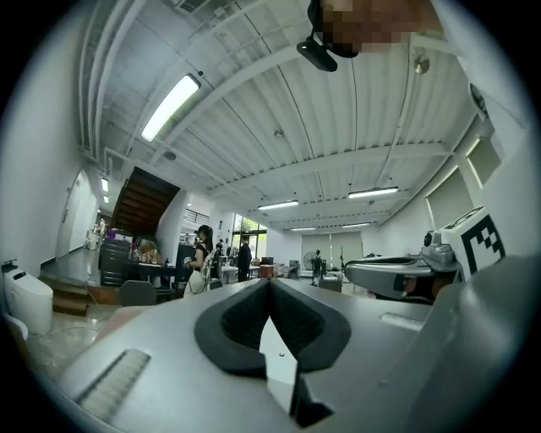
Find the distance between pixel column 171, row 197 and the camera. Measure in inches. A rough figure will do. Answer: About 117 in.
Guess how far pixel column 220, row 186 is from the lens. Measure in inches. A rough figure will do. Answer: Pixel column 220, row 186 sits about 122 in away.
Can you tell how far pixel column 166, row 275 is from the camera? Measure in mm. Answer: 1755 mm from the camera.
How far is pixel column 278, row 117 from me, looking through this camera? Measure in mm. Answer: About 1384 mm.
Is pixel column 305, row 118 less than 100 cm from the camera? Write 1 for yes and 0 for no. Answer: 0
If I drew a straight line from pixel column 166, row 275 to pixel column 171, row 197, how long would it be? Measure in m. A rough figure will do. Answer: Roughly 2.17 m.
